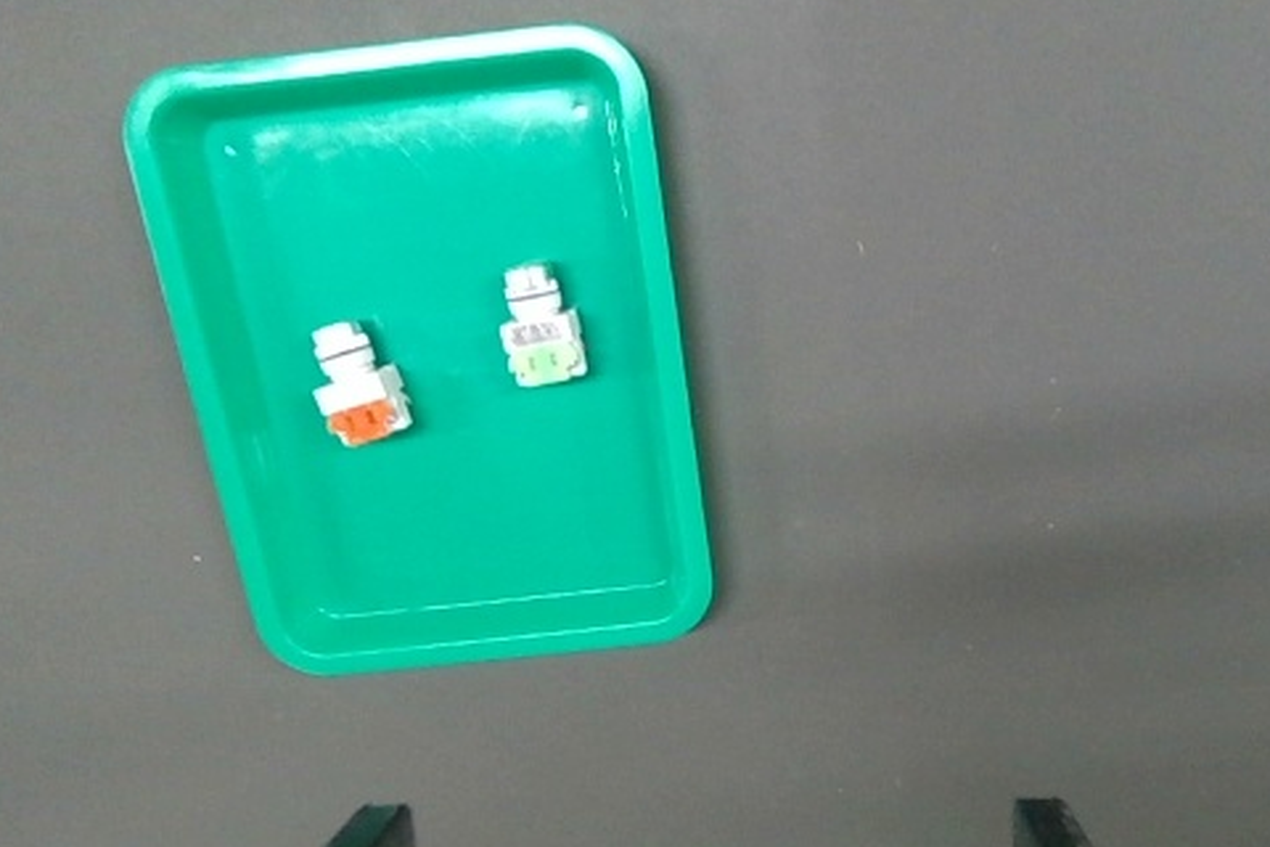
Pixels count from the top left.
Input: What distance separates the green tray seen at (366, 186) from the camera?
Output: ~54.2 cm
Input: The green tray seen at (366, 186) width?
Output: ~26.3 cm
